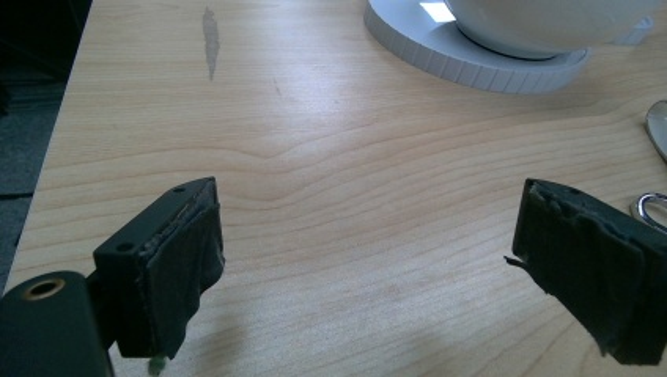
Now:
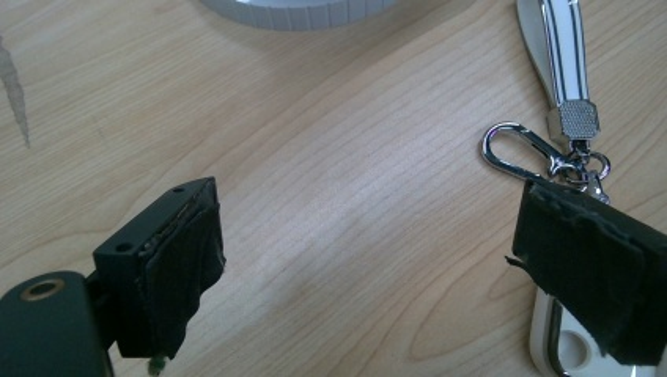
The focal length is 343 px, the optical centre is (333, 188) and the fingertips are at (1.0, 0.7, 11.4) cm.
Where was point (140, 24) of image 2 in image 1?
[330, 40]
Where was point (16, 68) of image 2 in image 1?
[219, 32]
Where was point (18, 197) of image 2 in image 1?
[188, 107]
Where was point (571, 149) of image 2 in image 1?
out of view
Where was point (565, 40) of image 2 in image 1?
out of view
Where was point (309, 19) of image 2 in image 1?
[459, 72]
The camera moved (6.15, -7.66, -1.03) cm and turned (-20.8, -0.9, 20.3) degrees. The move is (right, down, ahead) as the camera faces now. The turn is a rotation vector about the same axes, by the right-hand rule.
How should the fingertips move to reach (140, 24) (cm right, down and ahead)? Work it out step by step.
Match in image 1: (330, 40)
Lens distortion: small
With the camera's turn undone = (330, 40) rotated by (20.8, 0.9, -20.3) degrees = (244, -128)
Shift in y = -128 - 24 = -152 px
Pixels from centre = -128 - 188 = -316 px
Depth = (focal length * move down - pixels from centre * move ahead) / shift = (343 * (-7.66) - (-316) * (-1.03)) / (-152) = (-2627.38 - 325.48) / (-152) = -2952.86 / (-152) = 19.4 cm
Right of the camera: about -11.0 cm
Down from the camera: about -9.5 cm
Offset = (right, down, depth) - fingertips = (-11.0, -9.5, 19.4) - (1.0, 0.7, 11.4) = (-12.0, -10.2, 8.0) cm
Would closing now pinch that exact spot? no
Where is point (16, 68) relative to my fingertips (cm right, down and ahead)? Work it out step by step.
Match in image 1: (219, 32)
Lens distortion: small
With the camera's turn undone = (219, 32) rotated by (20.8, 0.9, -20.3) degrees = (113, -83)
Shift in y = -83 - 68 = -151 px
Pixels from centre = -83 - 188 = -271 px
Depth = (focal length * move down - pixels from centre * move ahead) / shift = (343 * (-7.66) - (-271) * (-1.03)) / (-151) = (-2627.38 - 279.13) / (-151) = -2906.51 / (-151) = 19.2 cm
Right of the camera: about -17.9 cm
Down from the camera: about -6.9 cm
Offset = (right, down, depth) - fingertips = (-17.9, -6.9, 19.2) - (1.0, 0.7, 11.4) = (-18.9, -7.6, 7.8) cm
Would closing now pinch that exact spot? no
